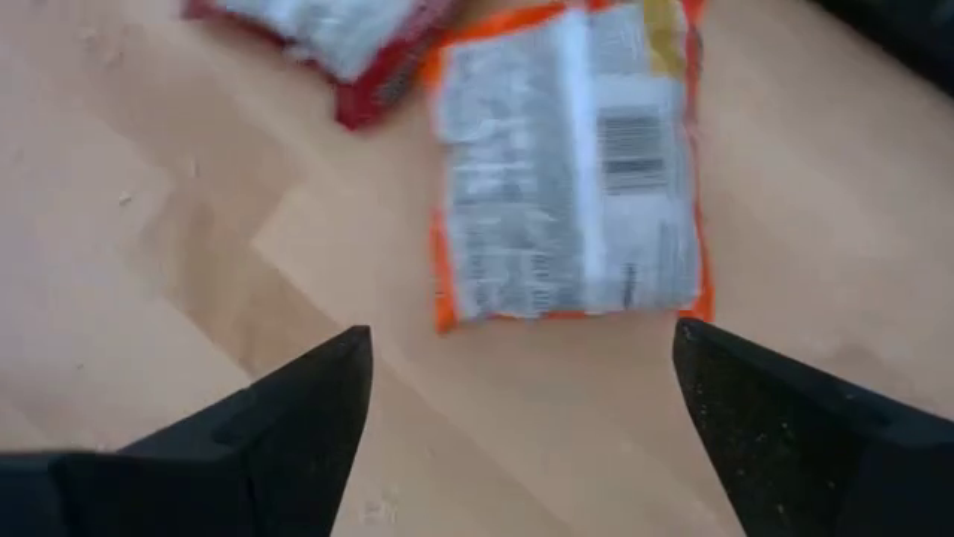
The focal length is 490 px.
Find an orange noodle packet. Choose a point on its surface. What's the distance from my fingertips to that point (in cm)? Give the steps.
Where the fingertips would meet: at (521, 349), depth: about 10.9 cm
Orange noodle packet: at (574, 172), depth: about 17.5 cm
Ahead = object depth - fingertip depth = 17.5 - 10.9 = 6.6 cm
Right of the fingertips: about 2.6 cm
Down from the fingertips: about -5.3 cm
Straight-line distance = sqrt(ahead^2 + right^2 + down^2) = sqrt(6.6^2 + 2.6^2 + (-5.3)^2) = 8.9 cm
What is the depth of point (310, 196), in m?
0.231
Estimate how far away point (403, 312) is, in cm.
22.6
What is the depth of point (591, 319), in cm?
21.8
